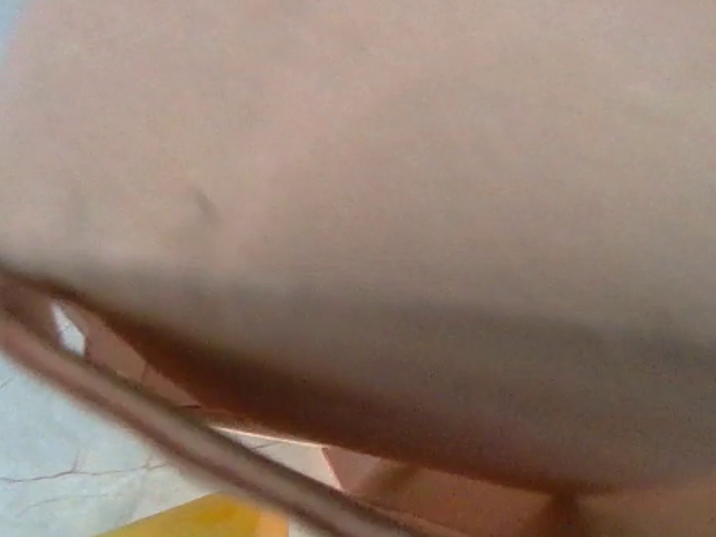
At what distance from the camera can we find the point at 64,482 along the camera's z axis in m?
0.133

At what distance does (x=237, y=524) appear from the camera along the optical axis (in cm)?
7.6

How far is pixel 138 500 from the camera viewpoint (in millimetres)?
135

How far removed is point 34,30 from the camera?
150 mm

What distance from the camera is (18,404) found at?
135 mm
